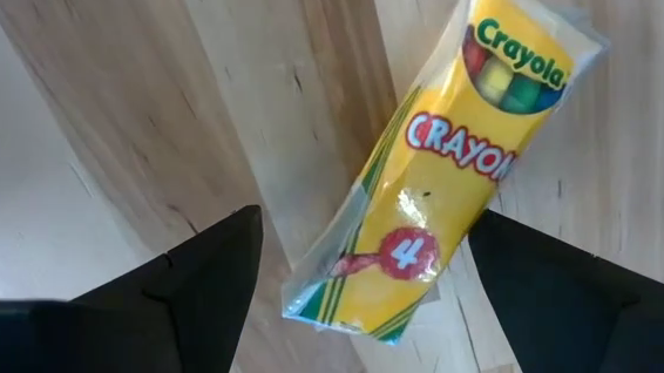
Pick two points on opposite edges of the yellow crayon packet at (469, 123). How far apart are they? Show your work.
Physical span: about 9.1 cm
Edges: (344, 331), (541, 6)
Span in pixels = sqrt((541 - 344)^2 + (331 - 6)^2) = 380 px
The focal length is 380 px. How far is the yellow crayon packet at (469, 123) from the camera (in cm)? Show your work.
Distance = focal length * physical span / span in pixels = 380 * 9.1 / 380 = 9.1 cm
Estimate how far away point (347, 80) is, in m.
0.101
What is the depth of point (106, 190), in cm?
10.8
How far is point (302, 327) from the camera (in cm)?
13.1
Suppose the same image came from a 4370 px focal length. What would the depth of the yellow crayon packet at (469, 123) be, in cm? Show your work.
Distance = focal length * physical span / span in pixels = 4370 * 9.1 / 380 = 104.7 cm
